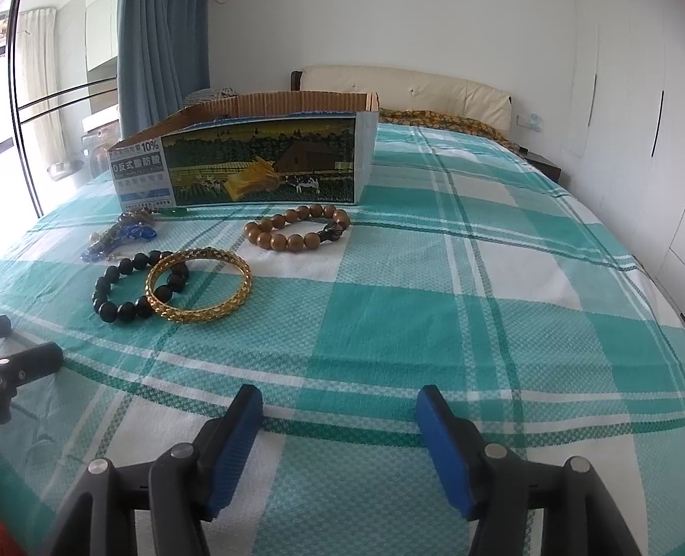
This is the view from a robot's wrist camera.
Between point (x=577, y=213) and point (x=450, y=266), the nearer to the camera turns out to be point (x=450, y=266).
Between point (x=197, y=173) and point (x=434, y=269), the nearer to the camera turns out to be point (x=434, y=269).
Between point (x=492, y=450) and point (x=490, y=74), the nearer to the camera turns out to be point (x=492, y=450).
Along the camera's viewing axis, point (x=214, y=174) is 10.3in out.
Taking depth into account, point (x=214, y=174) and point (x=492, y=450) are 11.5in apart.
